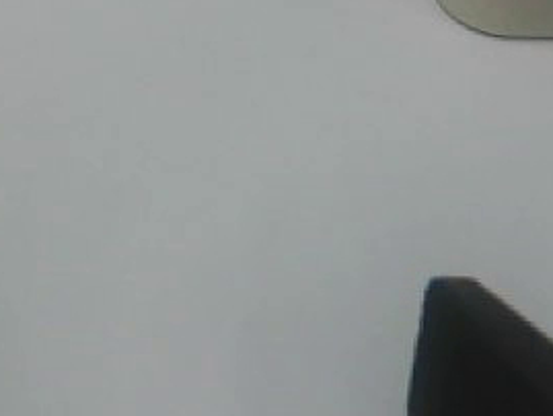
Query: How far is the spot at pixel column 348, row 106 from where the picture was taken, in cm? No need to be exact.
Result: It's about 44 cm away.
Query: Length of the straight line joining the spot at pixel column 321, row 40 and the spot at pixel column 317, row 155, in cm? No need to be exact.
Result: It comes to 6 cm.
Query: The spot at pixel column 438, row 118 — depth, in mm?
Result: Somewhere near 448 mm.
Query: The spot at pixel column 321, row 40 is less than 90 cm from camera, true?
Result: Yes.
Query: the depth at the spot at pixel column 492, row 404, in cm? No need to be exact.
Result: It's 10 cm away.
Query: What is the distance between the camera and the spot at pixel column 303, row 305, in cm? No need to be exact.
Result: I'd say 39 cm.
